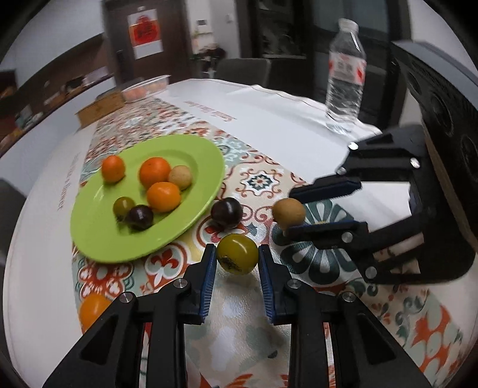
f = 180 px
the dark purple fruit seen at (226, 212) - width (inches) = 1.1
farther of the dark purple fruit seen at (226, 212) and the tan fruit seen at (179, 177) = tan fruit
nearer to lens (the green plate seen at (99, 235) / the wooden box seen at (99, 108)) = green plate
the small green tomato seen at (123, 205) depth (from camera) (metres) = 0.165
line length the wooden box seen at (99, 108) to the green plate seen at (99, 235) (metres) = 0.867
